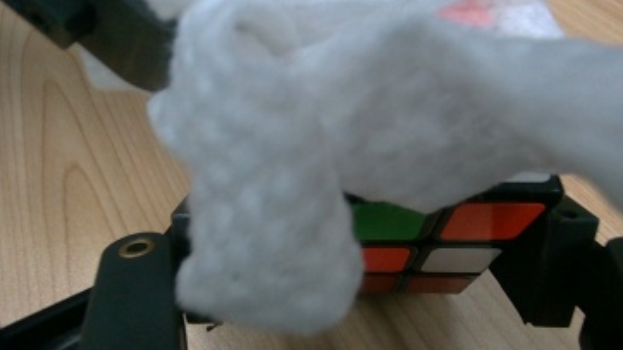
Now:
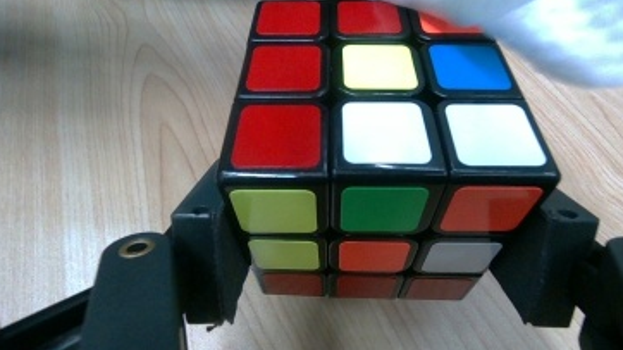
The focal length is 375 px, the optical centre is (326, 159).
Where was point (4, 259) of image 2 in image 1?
out of view
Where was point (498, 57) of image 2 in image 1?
moved
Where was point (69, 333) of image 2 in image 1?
on the gripper
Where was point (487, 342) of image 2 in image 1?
hidden
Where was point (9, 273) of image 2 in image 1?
out of view
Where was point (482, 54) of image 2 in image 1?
moved
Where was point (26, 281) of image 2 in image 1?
out of view
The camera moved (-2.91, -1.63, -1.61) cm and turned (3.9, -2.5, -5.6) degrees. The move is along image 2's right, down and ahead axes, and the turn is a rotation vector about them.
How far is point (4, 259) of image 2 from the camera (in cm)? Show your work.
In image 1: out of view, so can't triangulate
Estimated depth ≈ 13.8 cm
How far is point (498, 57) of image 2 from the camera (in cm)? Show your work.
In image 1: it moved, so can't triangulate
Estimated depth ≈ 7.1 cm
